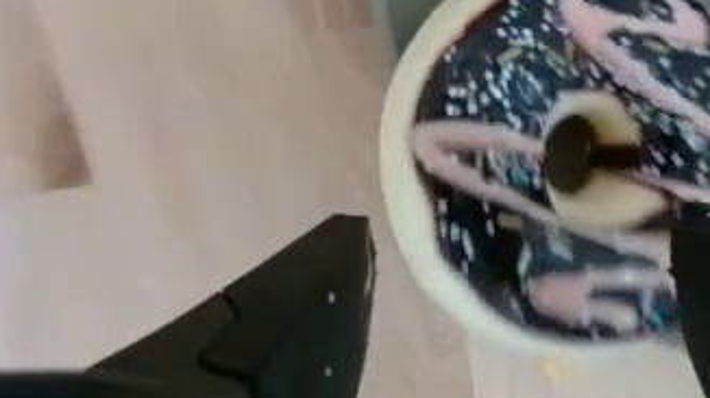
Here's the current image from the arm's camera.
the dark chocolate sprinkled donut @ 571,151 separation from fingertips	29 mm
